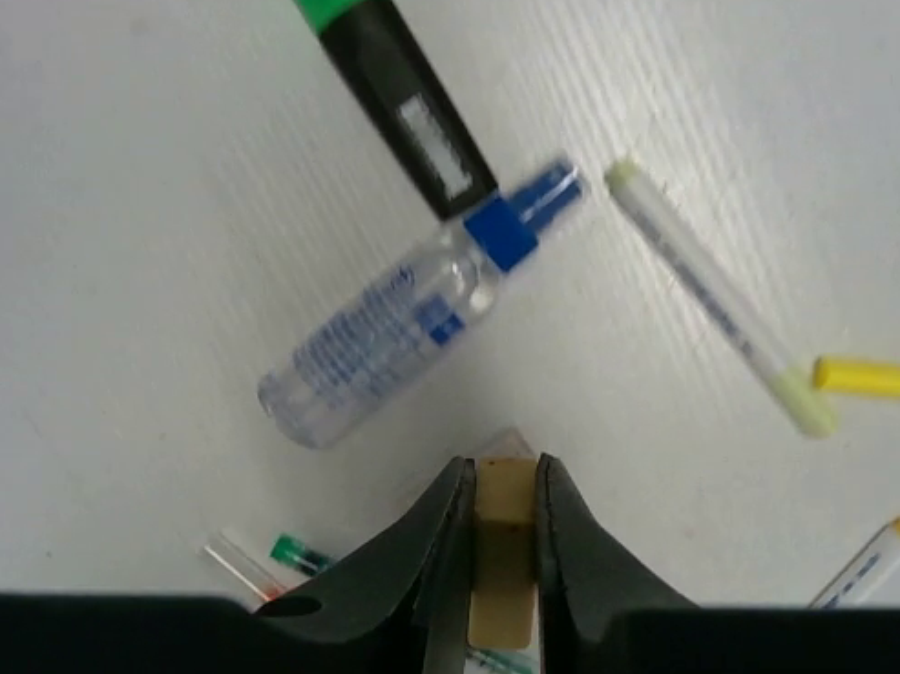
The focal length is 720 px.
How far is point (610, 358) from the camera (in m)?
0.26
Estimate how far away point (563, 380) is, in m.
0.27
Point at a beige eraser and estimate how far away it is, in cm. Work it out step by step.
Position in the image: (504, 501)
Opposite edges: (499, 647), (509, 459)
Apparent size = √((509 − 499)² + (647 − 459)²) = 188 px
Real size ≈ 3.6 cm
Depth = focal length × real size ÷ apparent size = 720 × 3.6 ÷ 188 = 13.8 cm
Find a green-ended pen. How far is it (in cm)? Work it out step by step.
Position in the image: (345, 6)
Opposite edges: (350, 87), (419, 45)
Apparent size = √((419 − 350)² + (87 − 45)²) = 81 px
Real size ≈ 2.6 cm
Depth = focal length × real size ÷ apparent size = 720 × 2.6 ÷ 81 = 23.1 cm
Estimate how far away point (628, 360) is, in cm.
26.3
